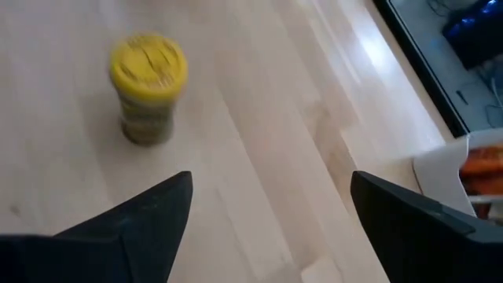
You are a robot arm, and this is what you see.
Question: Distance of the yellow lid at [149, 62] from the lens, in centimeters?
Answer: Approx. 16.5 cm

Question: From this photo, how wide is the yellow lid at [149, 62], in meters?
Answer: Approx. 0.046 m

